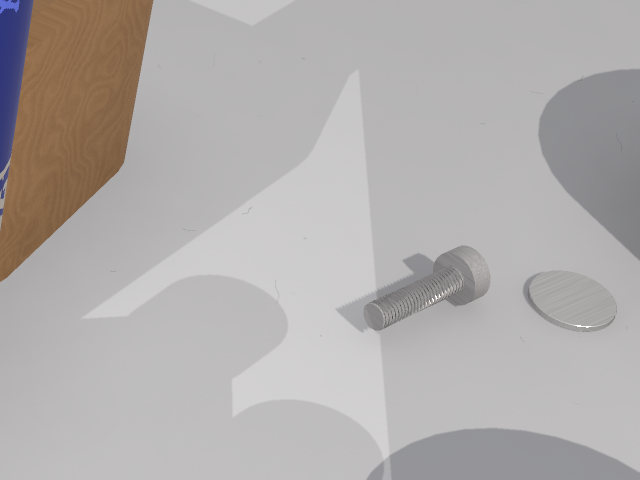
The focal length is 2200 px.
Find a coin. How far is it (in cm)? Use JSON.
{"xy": [572, 301], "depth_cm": 61.1}
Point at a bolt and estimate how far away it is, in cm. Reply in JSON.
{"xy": [446, 281], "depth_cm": 59.2}
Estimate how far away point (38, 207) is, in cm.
57.3
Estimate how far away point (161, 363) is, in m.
0.557
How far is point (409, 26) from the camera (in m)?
0.722
